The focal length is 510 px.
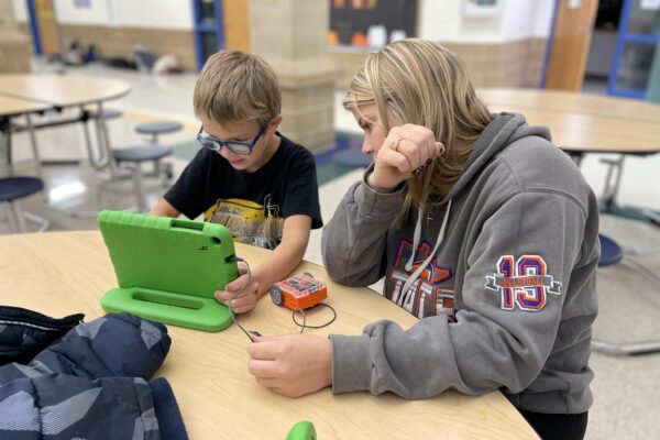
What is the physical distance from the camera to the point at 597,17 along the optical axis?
28.8 feet

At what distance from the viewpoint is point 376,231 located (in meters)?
1.05

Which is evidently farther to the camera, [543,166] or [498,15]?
[498,15]

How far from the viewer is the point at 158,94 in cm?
786

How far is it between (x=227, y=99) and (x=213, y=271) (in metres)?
0.52

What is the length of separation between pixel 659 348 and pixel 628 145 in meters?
0.89

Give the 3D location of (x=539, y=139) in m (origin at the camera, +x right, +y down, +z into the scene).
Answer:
(0.36, -0.14, 0.88)

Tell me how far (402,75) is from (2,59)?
6994mm

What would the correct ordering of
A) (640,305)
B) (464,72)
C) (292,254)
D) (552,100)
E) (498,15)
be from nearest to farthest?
(464,72)
(292,254)
(640,305)
(552,100)
(498,15)

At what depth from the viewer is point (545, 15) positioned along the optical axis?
7820mm

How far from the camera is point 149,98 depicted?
752 centimetres

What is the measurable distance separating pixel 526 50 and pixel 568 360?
8.02 meters

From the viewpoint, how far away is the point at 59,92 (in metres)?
3.60

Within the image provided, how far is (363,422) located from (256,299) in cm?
39

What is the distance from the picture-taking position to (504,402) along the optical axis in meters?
0.77

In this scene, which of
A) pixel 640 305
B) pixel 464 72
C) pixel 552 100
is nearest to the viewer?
pixel 464 72

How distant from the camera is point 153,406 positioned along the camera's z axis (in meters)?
0.71

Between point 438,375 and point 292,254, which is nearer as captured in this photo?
point 438,375

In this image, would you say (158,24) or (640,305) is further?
(158,24)

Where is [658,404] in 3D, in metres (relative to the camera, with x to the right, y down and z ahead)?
(1.20, 0.67, 1.85)

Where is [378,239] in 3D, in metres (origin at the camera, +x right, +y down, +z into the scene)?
(0.10, 0.04, 1.08)

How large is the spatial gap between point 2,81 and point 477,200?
4.42 m

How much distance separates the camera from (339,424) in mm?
728
